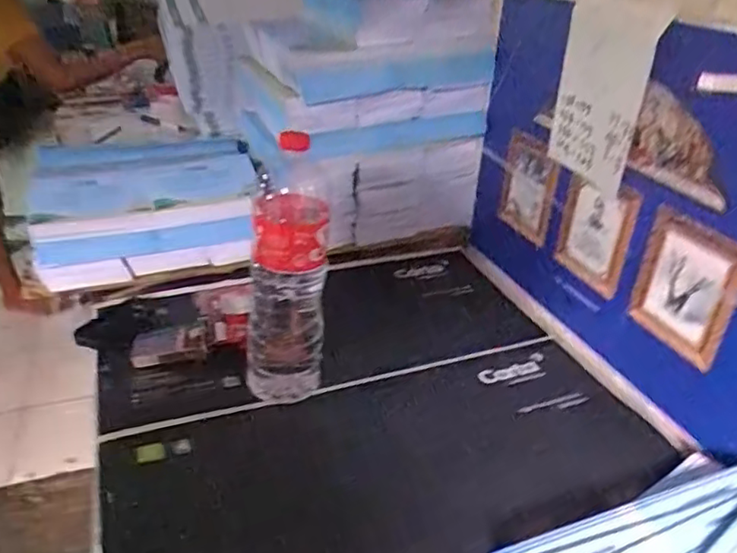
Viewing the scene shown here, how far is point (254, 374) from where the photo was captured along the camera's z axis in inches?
29.24

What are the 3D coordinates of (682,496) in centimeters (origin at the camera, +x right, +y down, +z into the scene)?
(29.1, 20.4, 56.5)

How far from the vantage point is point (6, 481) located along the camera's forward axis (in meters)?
1.616

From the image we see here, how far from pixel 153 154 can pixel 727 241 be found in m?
0.811

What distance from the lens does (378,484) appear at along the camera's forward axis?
722mm

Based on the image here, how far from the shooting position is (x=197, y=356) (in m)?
0.793

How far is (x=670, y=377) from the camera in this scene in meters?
0.703

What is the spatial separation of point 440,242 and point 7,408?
1.566m

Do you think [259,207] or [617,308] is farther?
[617,308]

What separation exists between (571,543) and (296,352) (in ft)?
1.159

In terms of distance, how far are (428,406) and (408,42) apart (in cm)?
54.3

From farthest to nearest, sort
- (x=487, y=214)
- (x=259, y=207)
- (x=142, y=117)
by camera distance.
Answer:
(x=142, y=117) > (x=487, y=214) > (x=259, y=207)

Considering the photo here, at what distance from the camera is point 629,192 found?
0.717 meters

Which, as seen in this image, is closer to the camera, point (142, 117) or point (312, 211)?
point (312, 211)

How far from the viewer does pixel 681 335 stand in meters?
0.686

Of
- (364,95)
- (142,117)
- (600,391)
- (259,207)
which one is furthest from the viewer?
(142,117)

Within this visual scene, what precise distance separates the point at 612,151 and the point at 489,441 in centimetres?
37.6

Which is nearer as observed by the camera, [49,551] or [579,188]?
[579,188]

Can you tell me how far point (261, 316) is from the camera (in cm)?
69.1

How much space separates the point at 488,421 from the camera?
0.740 m

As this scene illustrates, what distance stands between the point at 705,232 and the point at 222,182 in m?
0.613

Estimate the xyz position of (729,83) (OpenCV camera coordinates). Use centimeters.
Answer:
(34.7, -18.5, 58.5)

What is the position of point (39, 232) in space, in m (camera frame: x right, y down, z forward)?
(-0.448, -0.061, 0.831)
